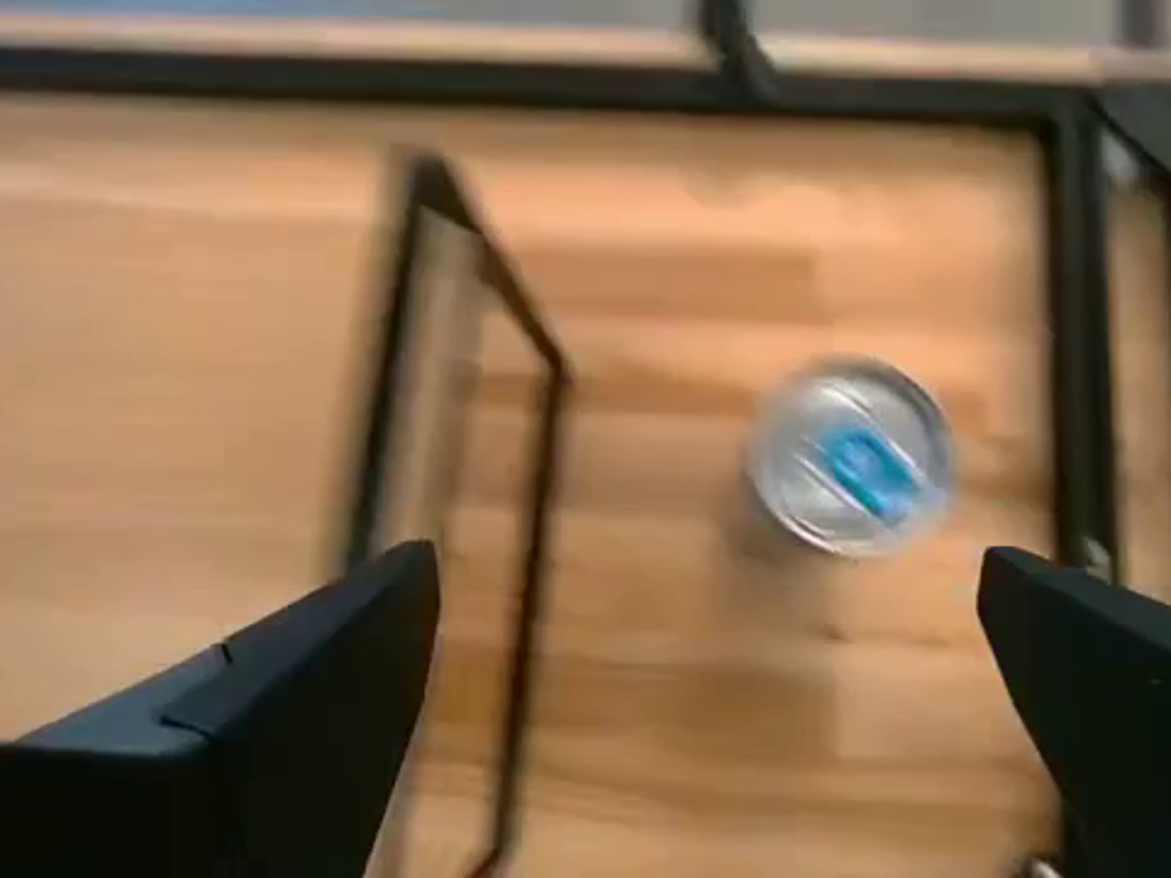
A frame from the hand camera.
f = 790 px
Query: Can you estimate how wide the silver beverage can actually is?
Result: 5.3 cm.
